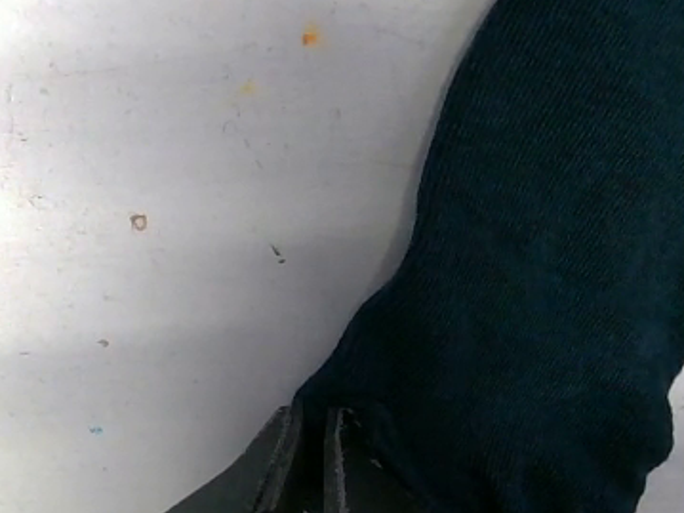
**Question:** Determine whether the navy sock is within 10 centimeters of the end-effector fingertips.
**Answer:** yes

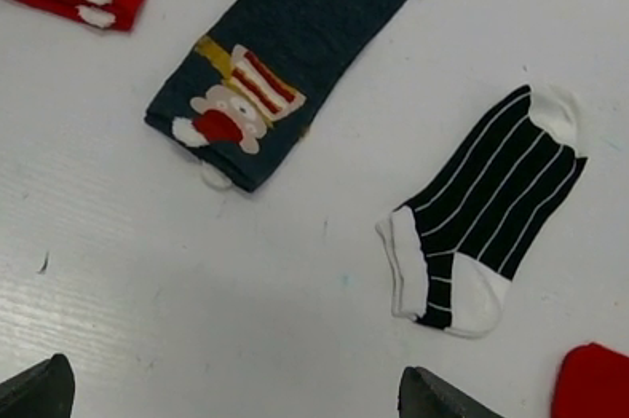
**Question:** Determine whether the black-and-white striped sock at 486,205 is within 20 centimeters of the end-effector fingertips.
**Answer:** no

